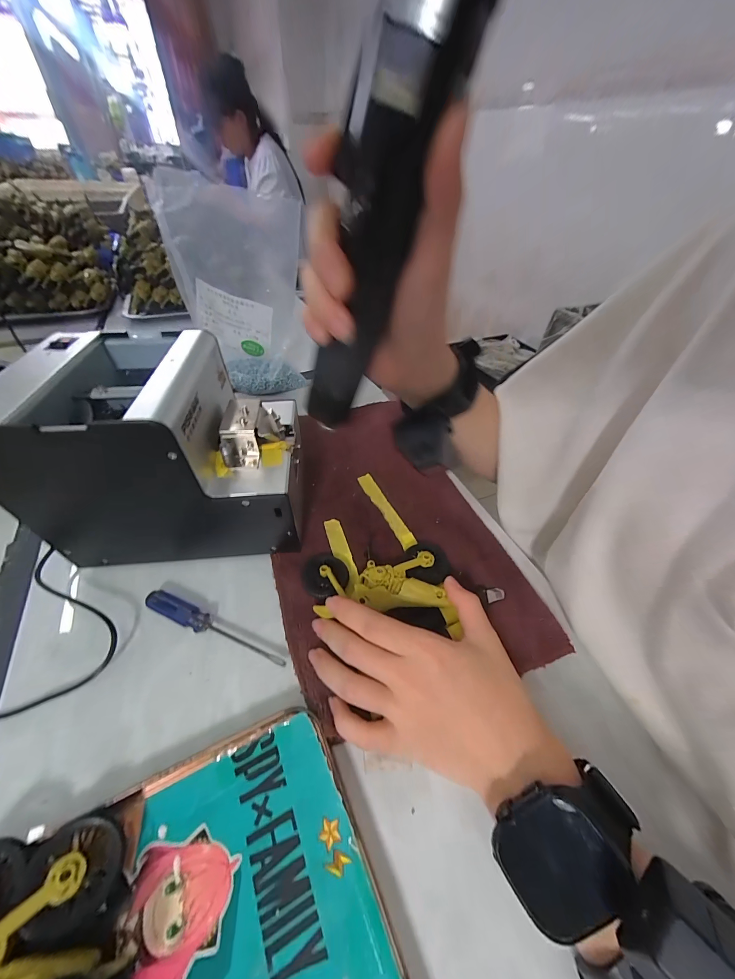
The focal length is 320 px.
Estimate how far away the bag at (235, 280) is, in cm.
39.6
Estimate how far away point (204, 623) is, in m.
0.235
